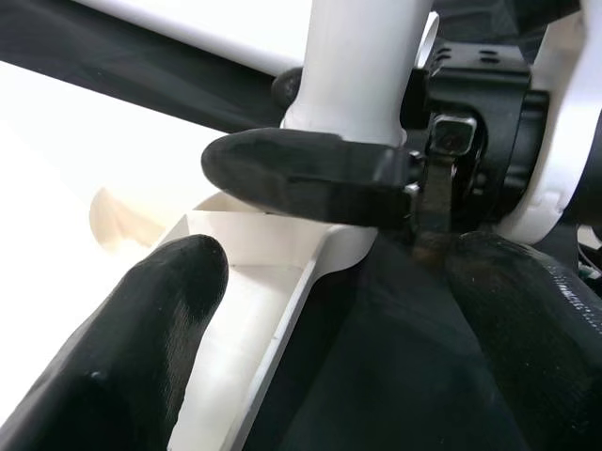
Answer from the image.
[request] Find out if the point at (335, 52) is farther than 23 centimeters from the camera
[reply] nope
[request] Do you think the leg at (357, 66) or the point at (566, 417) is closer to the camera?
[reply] That would be the point at (566, 417).
